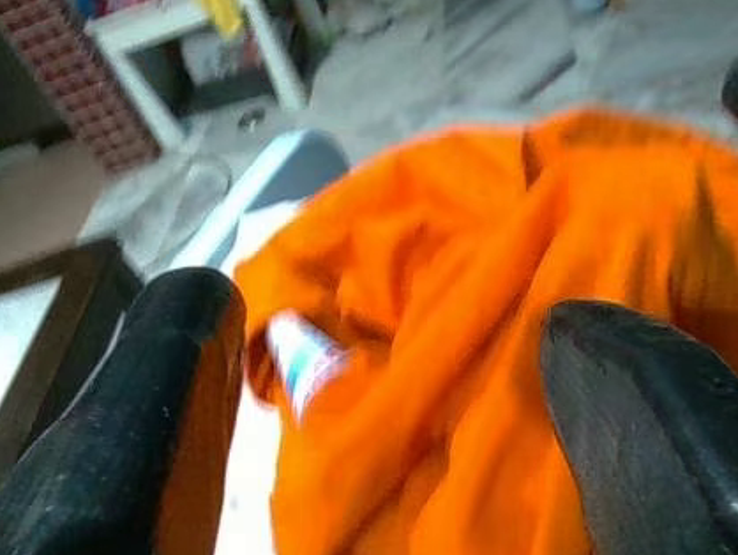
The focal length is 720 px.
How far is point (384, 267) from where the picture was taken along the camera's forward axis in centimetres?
34.5

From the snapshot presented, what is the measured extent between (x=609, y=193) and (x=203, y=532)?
176mm

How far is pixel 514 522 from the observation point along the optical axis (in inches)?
8.33

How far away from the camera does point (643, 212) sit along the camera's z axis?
7.92 inches

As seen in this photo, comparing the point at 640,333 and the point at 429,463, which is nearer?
the point at 640,333

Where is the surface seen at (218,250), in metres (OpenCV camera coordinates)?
(-0.098, -0.018, 0.459)

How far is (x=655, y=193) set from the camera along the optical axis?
20.4 cm

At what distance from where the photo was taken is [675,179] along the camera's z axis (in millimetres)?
204

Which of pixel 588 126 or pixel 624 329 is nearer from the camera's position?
pixel 624 329

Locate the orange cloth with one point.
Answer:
(537, 386)

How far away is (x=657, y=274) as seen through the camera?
195 mm

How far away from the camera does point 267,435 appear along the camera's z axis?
1.107 feet

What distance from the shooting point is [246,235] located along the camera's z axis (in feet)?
1.491

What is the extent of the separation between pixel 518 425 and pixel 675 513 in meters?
0.147

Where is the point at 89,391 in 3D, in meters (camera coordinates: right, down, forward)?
(-0.028, 0.011, 0.069)

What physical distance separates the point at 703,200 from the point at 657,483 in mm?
155

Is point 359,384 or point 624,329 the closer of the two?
point 624,329

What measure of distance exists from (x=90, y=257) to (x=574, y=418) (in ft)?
3.059
